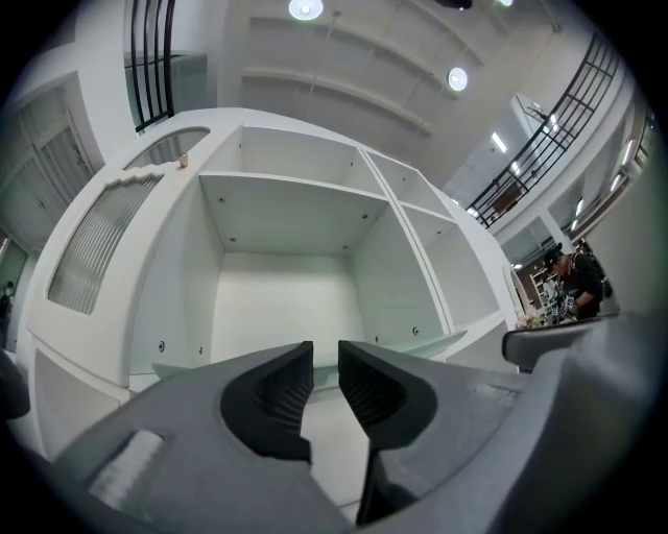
What is the distance between the camera and the spot at (364, 124), in mm? A rough figure will do. Reply in plain English.
2117mm, roughly.
Which one is deeper in the image, the spot at (321, 232) or the spot at (310, 261)? Reply in plain English.
The spot at (310, 261) is more distant.
Which one's nearer, the spot at (397, 320) or the spot at (284, 310)? Reply in plain English.
Pretty sure it's the spot at (397, 320).
When you look at this photo, can you tell me which of the two, the spot at (218, 227) or the spot at (462, 352), is positioned farther away from the camera that took it? Reply in plain English.
The spot at (462, 352) is deeper.
